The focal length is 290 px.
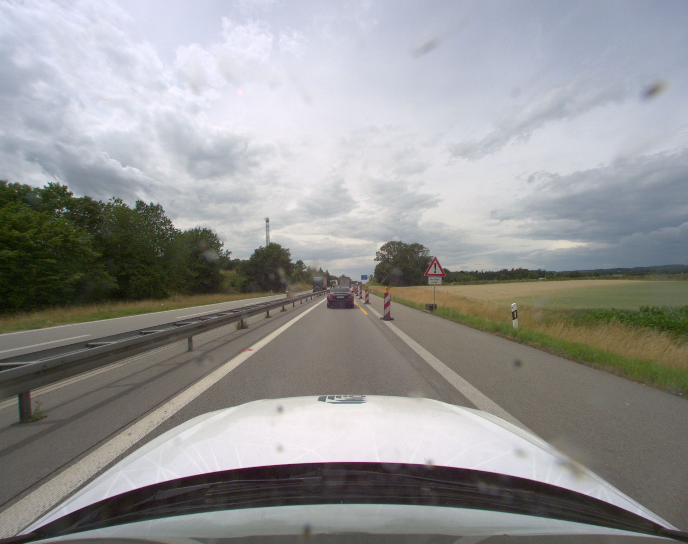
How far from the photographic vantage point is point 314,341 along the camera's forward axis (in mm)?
7911

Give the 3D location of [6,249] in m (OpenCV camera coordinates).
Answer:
(-31.02, -2.01, 26.42)

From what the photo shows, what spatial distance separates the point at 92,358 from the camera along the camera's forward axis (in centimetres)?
425

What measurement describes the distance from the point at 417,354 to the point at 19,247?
39.2m

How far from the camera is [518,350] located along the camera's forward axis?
6.65 meters

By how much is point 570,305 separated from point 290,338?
34.2 meters

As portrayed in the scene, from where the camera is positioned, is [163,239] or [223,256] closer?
[163,239]

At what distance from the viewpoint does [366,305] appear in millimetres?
21756

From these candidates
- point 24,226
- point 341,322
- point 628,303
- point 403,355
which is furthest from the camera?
point 628,303

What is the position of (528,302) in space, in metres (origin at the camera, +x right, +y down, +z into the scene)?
(21.94, 3.58, 35.40)

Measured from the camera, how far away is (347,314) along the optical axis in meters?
15.3

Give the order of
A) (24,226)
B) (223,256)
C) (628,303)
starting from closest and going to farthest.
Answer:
1. (24,226)
2. (628,303)
3. (223,256)

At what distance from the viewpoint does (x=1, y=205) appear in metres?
34.9

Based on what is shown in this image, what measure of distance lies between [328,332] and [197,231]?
212 feet

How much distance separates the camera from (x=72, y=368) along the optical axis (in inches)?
152

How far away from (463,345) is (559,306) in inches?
1195

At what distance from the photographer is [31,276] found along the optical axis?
27760mm

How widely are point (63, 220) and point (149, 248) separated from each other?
38.6 feet

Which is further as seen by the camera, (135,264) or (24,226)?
(135,264)

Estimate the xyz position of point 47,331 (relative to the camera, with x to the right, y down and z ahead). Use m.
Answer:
(-12.99, 2.56, 12.49)

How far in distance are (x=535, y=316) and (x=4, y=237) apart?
47077 millimetres

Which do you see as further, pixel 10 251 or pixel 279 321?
pixel 10 251

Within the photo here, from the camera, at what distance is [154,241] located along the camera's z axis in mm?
46539
